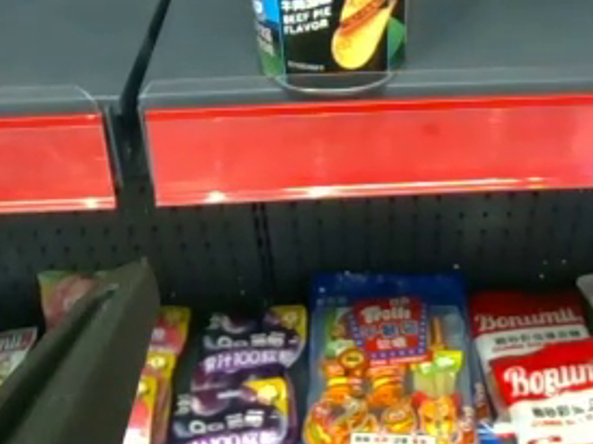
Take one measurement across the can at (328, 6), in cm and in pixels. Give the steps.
Actual span ≈ 6.2 cm
Endpoints: (254, 6), (405, 6)
Span in the image = 405 - 254 = 151 px
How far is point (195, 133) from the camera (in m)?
0.30
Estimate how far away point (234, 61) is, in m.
0.32
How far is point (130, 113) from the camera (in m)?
0.31
